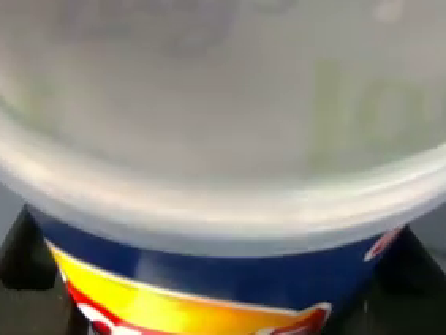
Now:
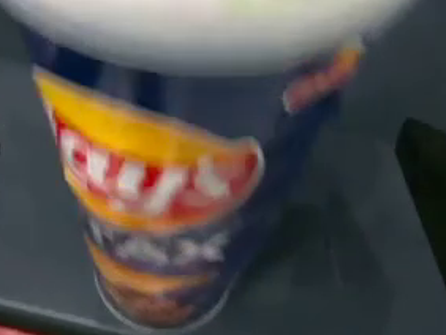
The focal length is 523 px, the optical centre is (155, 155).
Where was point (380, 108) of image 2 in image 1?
out of view
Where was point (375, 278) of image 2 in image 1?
out of view
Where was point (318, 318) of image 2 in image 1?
out of view
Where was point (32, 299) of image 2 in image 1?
out of view
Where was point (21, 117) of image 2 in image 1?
out of view
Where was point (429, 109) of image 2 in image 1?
out of view
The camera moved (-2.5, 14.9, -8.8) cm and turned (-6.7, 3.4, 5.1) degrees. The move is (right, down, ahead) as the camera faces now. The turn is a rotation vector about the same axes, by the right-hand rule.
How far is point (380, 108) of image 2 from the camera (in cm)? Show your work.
Match in image 1: out of view, so can't triangulate
Estimated depth ≈ 30.2 cm
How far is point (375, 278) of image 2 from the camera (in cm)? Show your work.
Match in image 1: out of view, so can't triangulate
Estimated depth ≈ 25.4 cm
